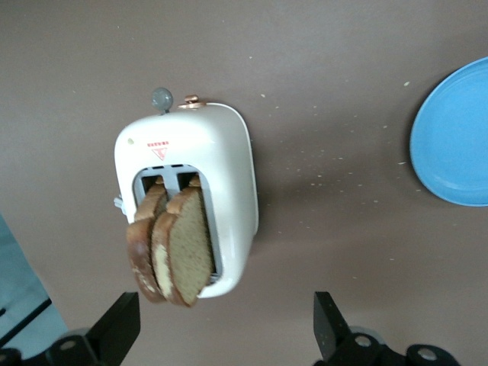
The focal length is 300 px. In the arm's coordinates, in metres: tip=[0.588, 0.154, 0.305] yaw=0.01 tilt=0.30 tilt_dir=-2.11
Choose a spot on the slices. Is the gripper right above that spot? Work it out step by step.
Slices: at (174, 245)
Where the gripper would land: (271, 157)
Error right in the image: about -0.072 m
Error up in the image: about -0.029 m
Image right, in the arm's axes = (cos(yaw), sin(yaw)) = (cos(0.01), sin(0.01)) = (1.000, 0.010)
Image up, in the arm's axes = (-sin(yaw), cos(yaw)) = (-0.010, 1.000)
Move = error right * image right + error up * image up = -0.072 * (1.000, 0.010) + (-0.029) * (-0.010, 1.000) = (-0.072, -0.030) m
Target = tip + move = (0.588, 0.154) + (-0.072, -0.030) = (0.516, 0.124) m
Distance to move = sqrt((-0.072)^2 + (-0.030)^2) = 0.078 m
Lined up (within 0.02 m)? 0.078 >= 0.02, so no
